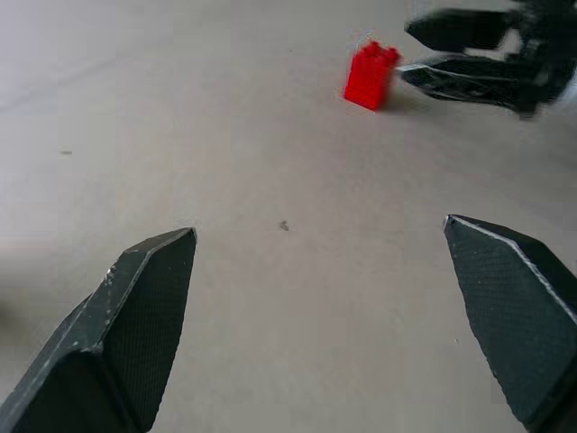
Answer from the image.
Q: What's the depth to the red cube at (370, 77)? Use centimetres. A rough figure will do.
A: Looks like 27 cm.
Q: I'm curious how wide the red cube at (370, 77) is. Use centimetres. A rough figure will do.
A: 3 cm, roughly.
